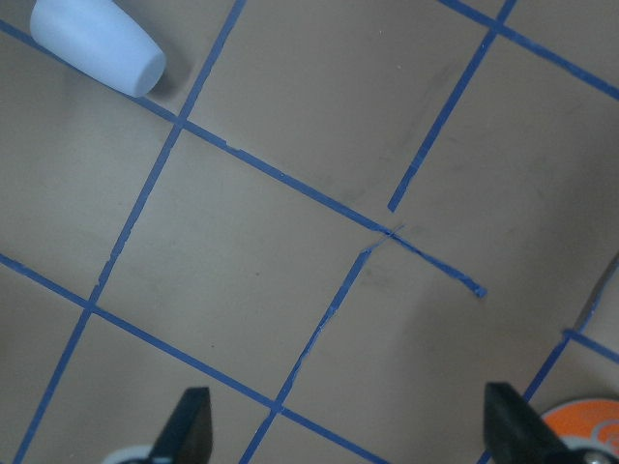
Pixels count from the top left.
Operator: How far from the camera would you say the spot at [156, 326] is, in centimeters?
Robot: 51.0
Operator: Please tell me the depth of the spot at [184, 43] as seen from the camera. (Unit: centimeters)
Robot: 47.3
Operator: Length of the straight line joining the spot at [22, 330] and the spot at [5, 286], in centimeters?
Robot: 5.4
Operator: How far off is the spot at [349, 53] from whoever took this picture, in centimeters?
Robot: 46.3
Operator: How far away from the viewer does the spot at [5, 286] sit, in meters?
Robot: 0.514
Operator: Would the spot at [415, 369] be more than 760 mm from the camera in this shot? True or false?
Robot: False
